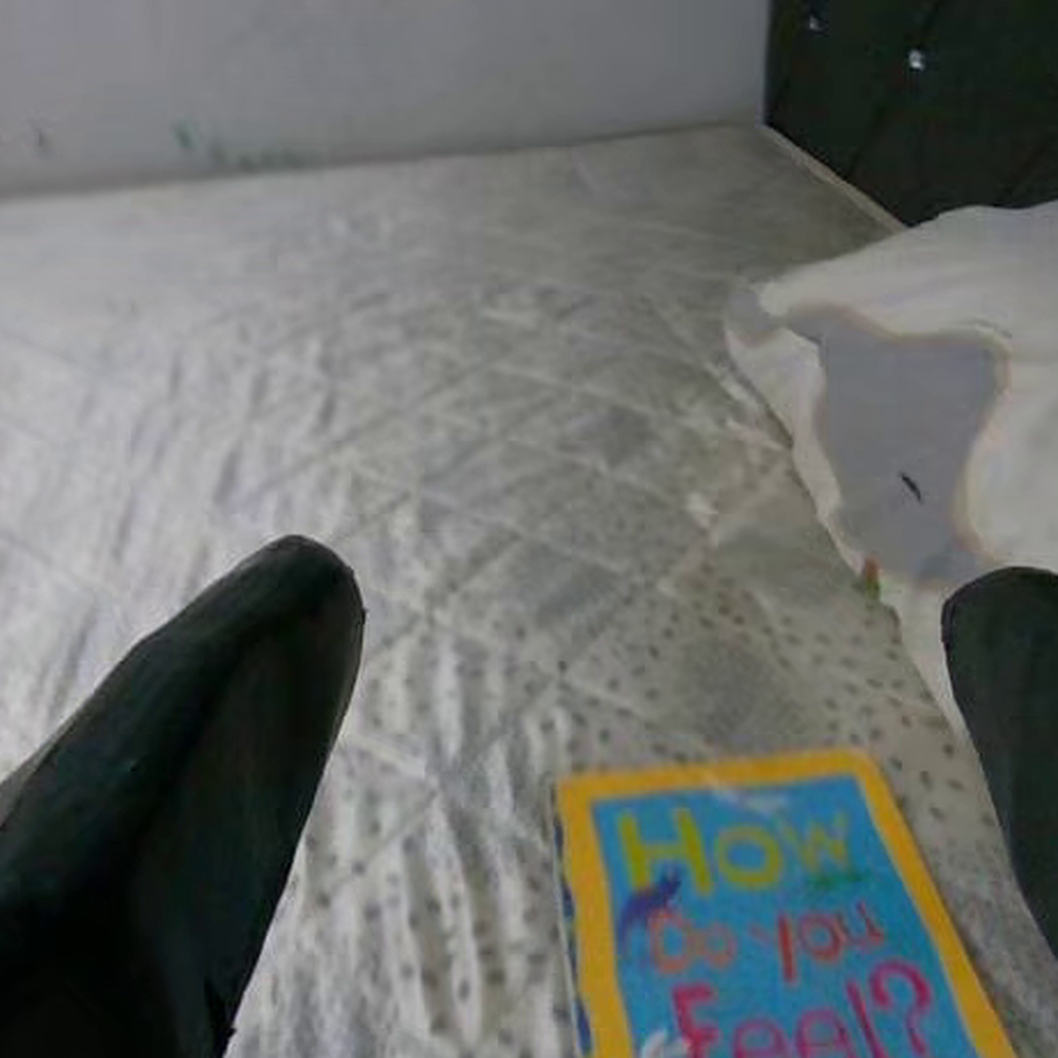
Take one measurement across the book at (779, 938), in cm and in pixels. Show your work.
Actual span ≈ 16.8 cm
Opposite edges: (568, 959), (951, 922)
Apparent span = √((951 − 568)² + (959 − 922)²) = 385 px
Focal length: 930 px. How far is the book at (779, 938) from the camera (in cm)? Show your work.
Depth = focal length × actual span / apparent span = 930 × 16.8 / 385 = 40.6 cm
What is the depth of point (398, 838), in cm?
45.4
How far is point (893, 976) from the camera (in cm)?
38.9
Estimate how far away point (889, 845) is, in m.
0.438
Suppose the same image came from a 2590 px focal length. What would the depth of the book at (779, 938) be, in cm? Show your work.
Depth = focal length × actual span / apparent span = 2590 × 16.8 / 385 = 113.0 cm
